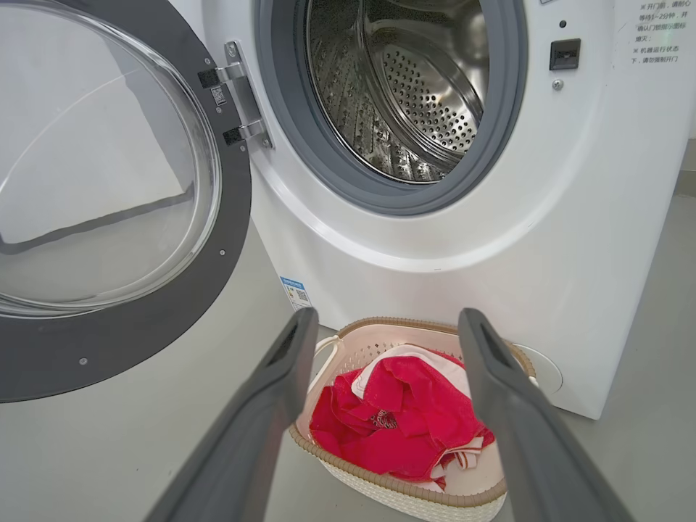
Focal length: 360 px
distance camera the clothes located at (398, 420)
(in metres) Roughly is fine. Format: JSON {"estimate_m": 0.44}
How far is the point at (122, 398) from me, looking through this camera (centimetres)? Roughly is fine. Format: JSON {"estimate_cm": 75}
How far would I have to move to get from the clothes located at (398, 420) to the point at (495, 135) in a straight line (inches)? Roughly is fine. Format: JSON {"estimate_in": 14}
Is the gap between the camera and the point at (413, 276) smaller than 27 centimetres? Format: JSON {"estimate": false}
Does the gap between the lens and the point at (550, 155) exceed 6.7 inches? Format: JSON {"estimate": true}
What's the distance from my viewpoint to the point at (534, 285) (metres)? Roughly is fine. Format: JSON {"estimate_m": 0.39}
